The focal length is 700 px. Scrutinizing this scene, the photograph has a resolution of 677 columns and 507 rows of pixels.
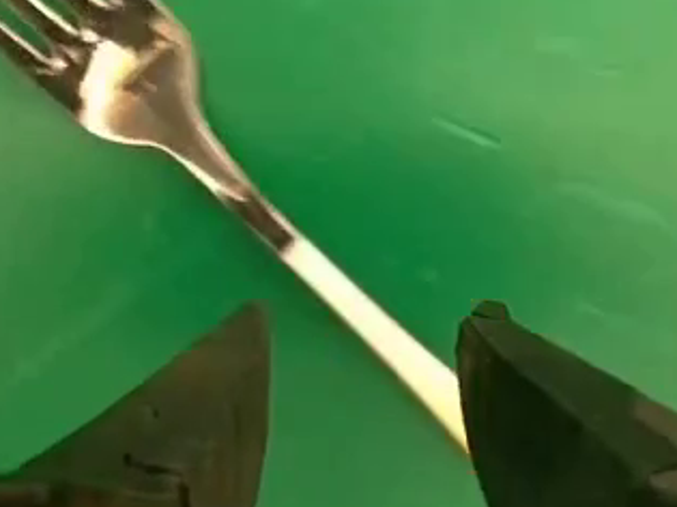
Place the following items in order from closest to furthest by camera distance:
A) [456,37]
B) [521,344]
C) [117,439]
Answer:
1. [117,439]
2. [521,344]
3. [456,37]

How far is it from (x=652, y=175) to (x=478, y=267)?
4.4cm

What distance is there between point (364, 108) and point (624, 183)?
0.061 metres

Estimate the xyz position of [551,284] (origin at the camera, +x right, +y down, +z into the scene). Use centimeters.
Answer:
(4.7, 0.7, 15.8)

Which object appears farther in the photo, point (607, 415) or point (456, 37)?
point (456, 37)

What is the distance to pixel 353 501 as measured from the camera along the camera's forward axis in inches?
6.89

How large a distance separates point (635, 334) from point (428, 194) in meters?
0.059

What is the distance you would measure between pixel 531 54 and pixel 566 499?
0.335 feet

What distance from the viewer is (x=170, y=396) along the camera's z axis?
73mm

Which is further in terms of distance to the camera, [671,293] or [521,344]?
[671,293]

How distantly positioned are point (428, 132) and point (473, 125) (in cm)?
1.0

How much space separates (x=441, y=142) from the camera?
0.151 m

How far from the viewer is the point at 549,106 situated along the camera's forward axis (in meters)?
0.152

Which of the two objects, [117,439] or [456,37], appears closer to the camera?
[117,439]

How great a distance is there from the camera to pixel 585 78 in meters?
0.150

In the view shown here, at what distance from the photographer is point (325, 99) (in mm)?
146

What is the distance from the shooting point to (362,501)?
0.175m

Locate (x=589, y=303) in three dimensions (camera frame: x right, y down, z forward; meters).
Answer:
(0.056, 0.011, 0.161)

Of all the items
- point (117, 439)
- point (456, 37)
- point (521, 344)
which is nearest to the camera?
point (117, 439)

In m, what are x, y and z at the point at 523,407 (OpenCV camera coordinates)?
(0.021, 0.017, 0.082)

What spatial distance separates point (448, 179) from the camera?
15.2cm

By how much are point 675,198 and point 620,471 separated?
112mm

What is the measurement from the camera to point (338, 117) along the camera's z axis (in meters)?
0.147
